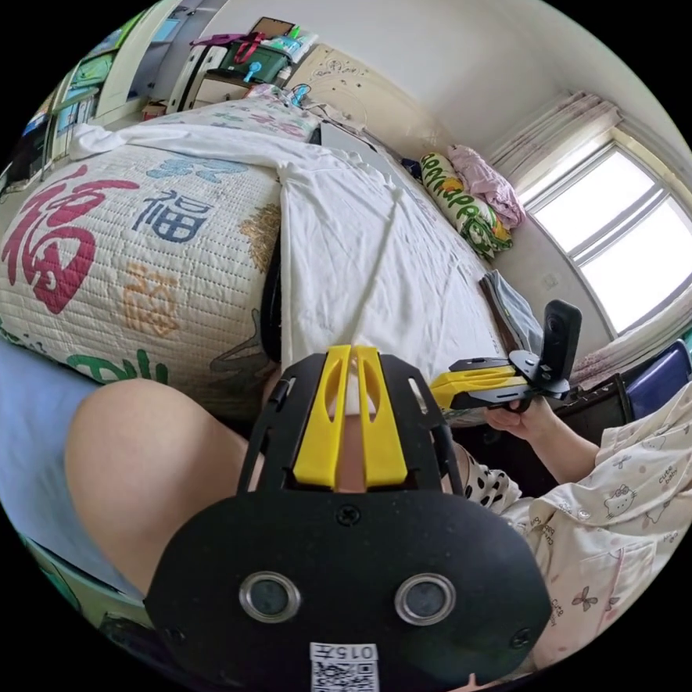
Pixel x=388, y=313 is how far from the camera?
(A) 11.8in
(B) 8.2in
A

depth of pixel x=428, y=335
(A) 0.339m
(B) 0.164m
A

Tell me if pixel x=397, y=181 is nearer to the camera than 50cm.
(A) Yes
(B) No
B

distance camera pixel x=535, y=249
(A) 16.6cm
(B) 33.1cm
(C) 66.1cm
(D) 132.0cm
D

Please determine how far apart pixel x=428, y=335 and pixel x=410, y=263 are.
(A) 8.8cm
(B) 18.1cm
B

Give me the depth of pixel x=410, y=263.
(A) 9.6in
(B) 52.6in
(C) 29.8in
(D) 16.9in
D

